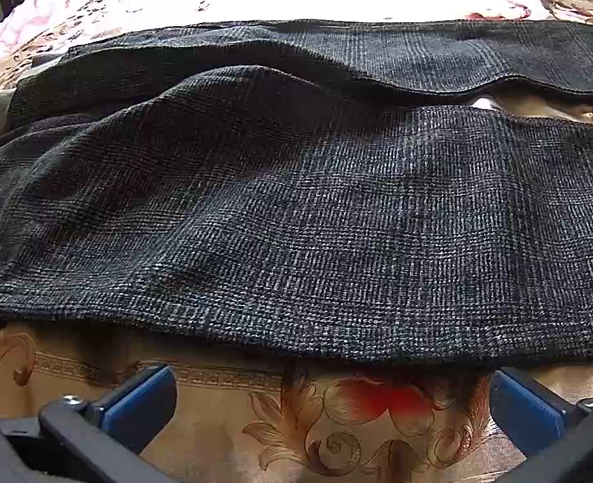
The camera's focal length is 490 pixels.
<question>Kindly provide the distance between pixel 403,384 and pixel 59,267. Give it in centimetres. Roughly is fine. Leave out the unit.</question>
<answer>16</answer>
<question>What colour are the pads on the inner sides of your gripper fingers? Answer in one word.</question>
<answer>Blue</answer>
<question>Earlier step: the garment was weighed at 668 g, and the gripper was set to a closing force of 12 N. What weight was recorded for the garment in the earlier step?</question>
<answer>The garment's recorded weight was 668 g.</answer>
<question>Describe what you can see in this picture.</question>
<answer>A dark grey checked garment, which looks like a pair of trousers, lies spread out on a shiny golden fabric with floral patterns, with your two gripper fingers at the bottom edge.</answer>
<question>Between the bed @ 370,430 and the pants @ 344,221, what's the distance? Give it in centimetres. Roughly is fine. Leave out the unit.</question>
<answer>10</answer>
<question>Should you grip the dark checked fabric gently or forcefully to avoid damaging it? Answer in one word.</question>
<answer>Gently</answer>
